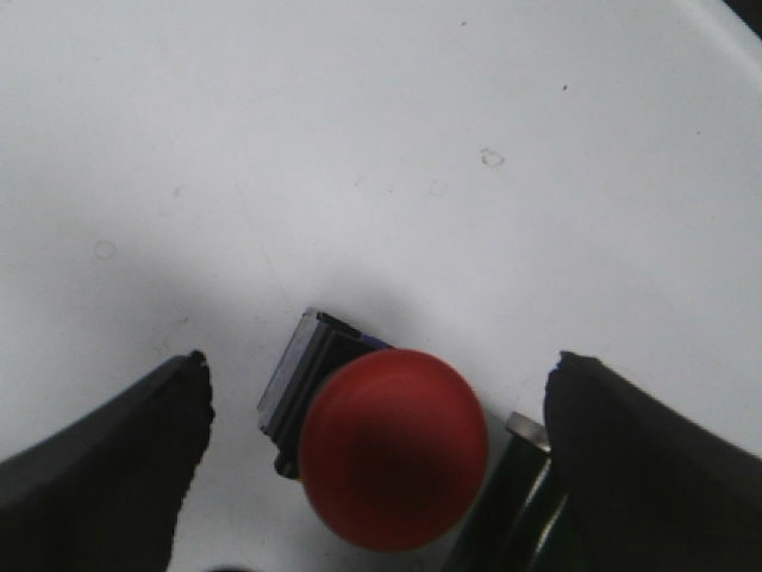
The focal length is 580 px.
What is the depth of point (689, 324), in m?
0.232
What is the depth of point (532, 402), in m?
0.209
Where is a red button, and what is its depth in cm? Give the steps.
Location: (393, 449)
Opposite edges: (300, 450), (486, 450)
Size in the image = 486 - 300 = 186 px
Actual size ≈ 3.8 cm
Depth = focal length * actual size / size in the image = 580 * 3.8 / 186 = 11.8 cm
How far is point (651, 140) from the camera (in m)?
0.229
